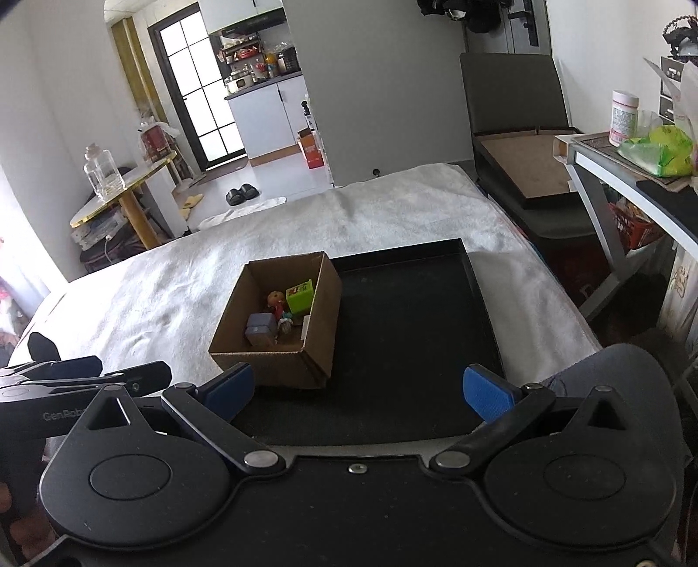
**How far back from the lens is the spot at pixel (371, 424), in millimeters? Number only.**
386

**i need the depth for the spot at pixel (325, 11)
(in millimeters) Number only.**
1177

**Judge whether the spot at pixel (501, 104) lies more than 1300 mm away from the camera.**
No.

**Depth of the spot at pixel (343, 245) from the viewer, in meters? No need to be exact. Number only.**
0.70

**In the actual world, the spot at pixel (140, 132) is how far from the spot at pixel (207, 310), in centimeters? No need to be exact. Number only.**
98

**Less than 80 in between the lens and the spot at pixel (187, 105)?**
No.

